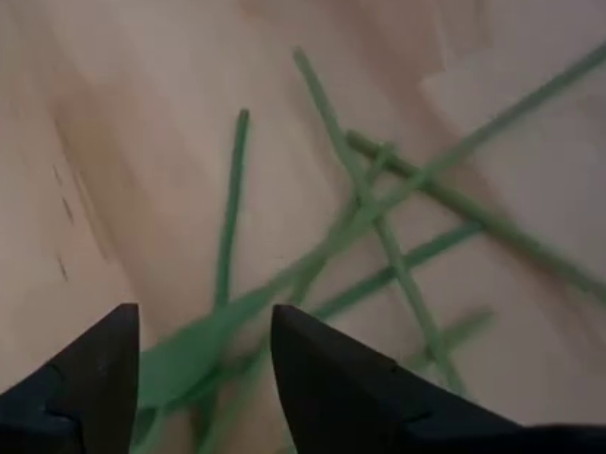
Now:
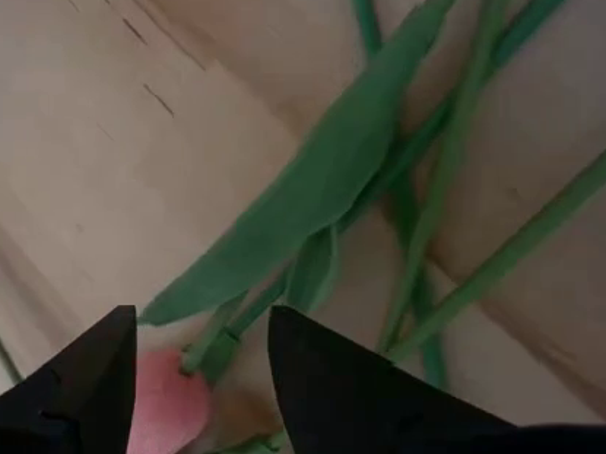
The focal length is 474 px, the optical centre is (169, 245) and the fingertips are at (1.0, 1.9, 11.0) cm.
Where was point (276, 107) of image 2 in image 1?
[146, 311]
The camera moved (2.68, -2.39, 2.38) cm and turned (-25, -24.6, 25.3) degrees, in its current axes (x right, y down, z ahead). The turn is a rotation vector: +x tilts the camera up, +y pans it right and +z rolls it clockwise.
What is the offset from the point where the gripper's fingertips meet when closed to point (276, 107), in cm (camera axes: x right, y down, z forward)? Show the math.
In image 1: (146, 311)
Lens distortion: small
Without the rotation = (146, 311) rotated by (25, 24.6, -25.3) degrees = (343, 54)
Parallax in x = 343 - 276 = 67 px
Pixels from centre = 343 - 169 = 174 px
Depth = (focal length * move right - pixels from centre * move ahead) / parallax = (474 * 2.68 - 174 * 2.38) / 67 = (1270.32 - 414.12) / 67 = 856.2 / 67 = 12.8 cm
Right of the camera = (x - centre x) * depth / focal length = (276 - 169) * 12.8 / 474 = 2.9 cm
Down from the camera = (y - centre y) * depth / focal length = (107 - 245) * 12.8 / 474 = -3.7 cm
Offset = (right, down, depth) - fingertips = (2.9, -3.7, 12.8) - (1.0, 1.9, 11.0) = (1.9, -5.6, 1.8) cm
Between the fingers? no
